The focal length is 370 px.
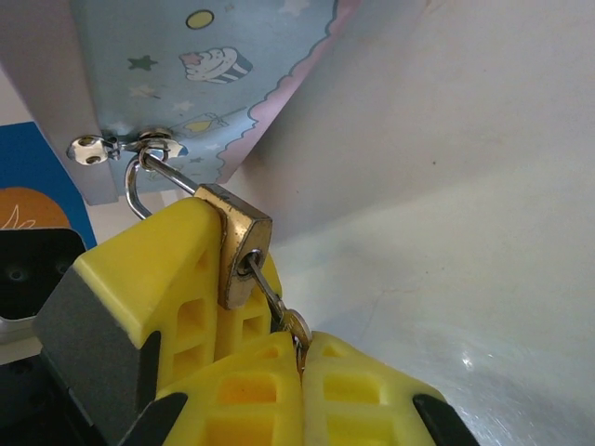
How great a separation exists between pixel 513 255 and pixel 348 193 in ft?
0.205

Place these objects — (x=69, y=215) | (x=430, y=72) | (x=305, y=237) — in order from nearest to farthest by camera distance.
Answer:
(x=430, y=72) < (x=305, y=237) < (x=69, y=215)

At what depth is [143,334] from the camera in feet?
0.275

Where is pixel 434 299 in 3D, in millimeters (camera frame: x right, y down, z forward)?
(42, 23, 109)

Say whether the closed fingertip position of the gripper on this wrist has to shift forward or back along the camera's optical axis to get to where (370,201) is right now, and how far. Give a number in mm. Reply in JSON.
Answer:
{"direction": "forward", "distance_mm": 29}

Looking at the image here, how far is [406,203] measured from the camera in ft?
0.356

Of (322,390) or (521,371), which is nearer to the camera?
(322,390)

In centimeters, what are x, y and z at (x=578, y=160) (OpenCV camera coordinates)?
(5.1, -1.1, 6.5)

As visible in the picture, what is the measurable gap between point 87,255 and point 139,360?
0.034 m

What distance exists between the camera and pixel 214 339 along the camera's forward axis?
10.5 cm

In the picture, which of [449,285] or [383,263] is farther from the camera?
[383,263]

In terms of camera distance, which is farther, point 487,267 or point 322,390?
point 487,267

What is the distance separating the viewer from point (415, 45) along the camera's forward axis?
0.090 m

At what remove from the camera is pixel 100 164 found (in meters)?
0.138

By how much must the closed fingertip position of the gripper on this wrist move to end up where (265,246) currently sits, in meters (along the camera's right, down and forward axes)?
(-0.010, -0.027, 0.012)

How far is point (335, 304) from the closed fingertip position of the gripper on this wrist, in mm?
77

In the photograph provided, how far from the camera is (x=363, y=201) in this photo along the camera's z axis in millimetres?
127

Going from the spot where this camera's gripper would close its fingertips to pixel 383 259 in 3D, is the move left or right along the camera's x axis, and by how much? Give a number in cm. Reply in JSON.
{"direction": "right", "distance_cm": 2.9}

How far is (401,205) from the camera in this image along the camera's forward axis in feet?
0.363

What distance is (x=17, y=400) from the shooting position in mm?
110

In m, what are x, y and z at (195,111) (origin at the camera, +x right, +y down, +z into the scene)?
(-0.032, -0.036, 0.118)

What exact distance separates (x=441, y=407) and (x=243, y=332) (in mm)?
72

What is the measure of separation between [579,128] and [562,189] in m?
0.011

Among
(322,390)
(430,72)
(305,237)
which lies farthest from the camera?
(305,237)

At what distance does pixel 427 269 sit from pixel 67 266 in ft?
0.508

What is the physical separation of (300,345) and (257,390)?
0.050ft

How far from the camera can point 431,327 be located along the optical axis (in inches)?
4.47
